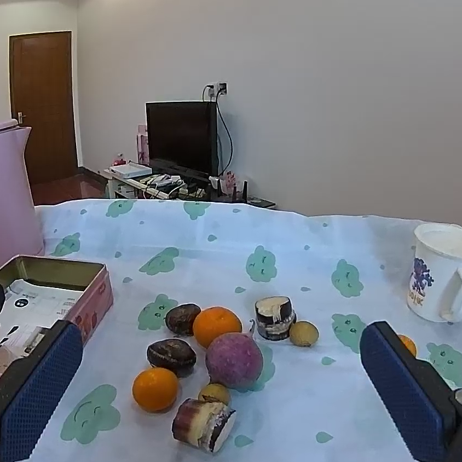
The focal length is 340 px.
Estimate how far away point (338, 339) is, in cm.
32.8
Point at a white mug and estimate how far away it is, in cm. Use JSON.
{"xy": [443, 288], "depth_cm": 31.8}
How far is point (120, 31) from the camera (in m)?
2.73
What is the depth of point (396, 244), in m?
0.45
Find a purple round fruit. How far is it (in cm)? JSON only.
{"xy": [233, 357], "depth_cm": 25.4}
